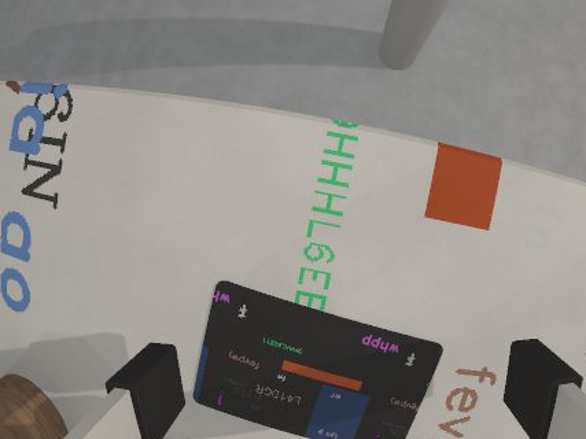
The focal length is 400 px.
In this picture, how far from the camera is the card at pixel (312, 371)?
roughly 0.139 m
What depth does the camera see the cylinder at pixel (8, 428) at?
roughly 0.127 m
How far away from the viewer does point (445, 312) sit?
roughly 0.132 m
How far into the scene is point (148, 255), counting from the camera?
roughly 0.144 m
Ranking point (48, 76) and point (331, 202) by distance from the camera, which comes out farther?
point (48, 76)
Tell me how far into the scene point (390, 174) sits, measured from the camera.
roughly 0.131 m
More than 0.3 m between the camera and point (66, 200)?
nope
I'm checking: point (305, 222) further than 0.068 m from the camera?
yep
